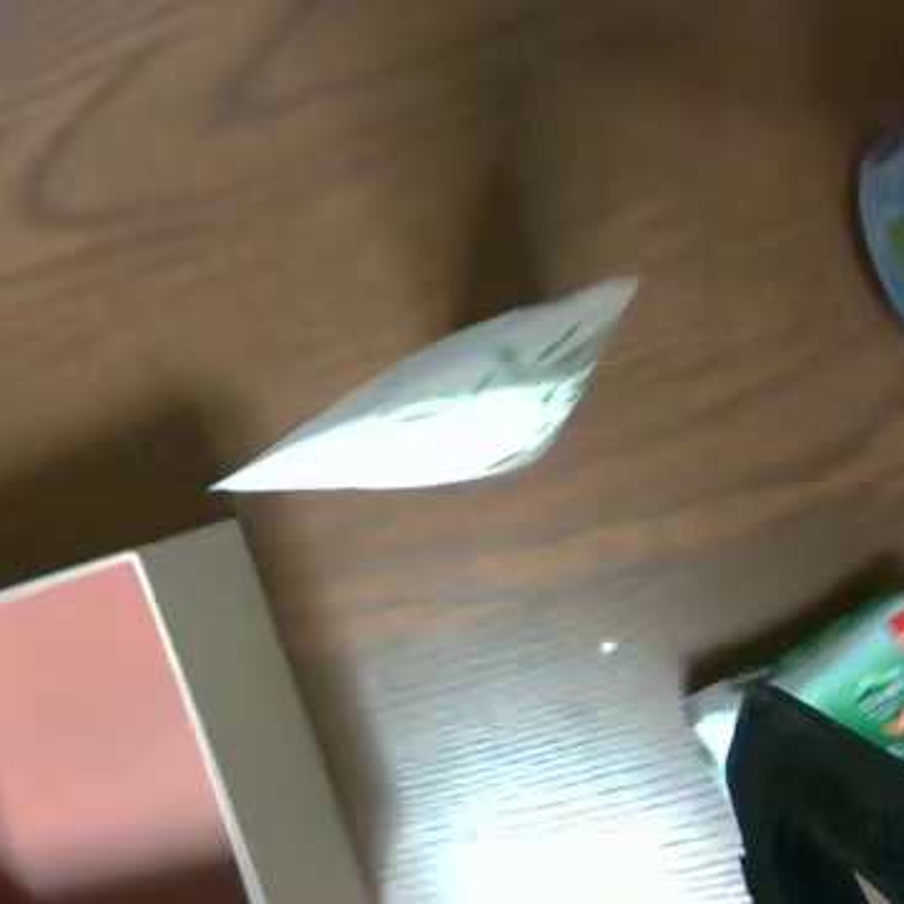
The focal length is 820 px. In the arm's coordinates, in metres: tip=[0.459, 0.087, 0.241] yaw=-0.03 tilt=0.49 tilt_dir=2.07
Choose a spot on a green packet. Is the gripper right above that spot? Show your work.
Green packet: pixel (885, 674)
Where the gripper would land: (509, 526)
Gap right in the image ≈ 0.128 m
Gap up in the image ≈ -0.043 m
Image right, in the arm's axes = (cos(yaw), sin(yaw)) = (cos(-0.03), sin(-0.03)) = (1.000, -0.030)
Image up, in the arm's axes = (-sin(yaw), cos(yaw)) = (0.030, 1.000)
Move = gap right × image right + gap up × image up = 0.128 × (1.000, -0.030) + (-0.043) × (0.030, 1.000) = (0.127, -0.047) m
Target = tip + move = (0.459, 0.087) + (0.127, -0.047) = (0.586, 0.040) m
Distance to move = √(0.127² + (-0.047)²) = 0.135 m
Lined up (within 0.02 m)? 0.135 ≥ 0.02, so no
